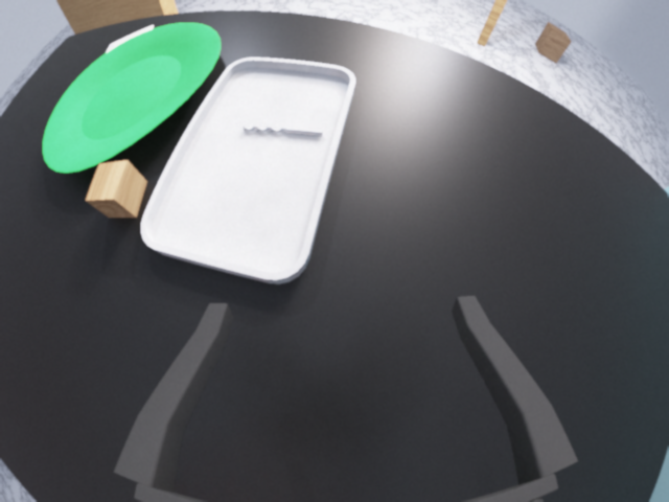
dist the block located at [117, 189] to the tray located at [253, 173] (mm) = 107
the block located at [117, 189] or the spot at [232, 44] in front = block located at [117, 189]
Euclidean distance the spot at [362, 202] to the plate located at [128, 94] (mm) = 295
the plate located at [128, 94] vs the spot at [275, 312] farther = plate located at [128, 94]
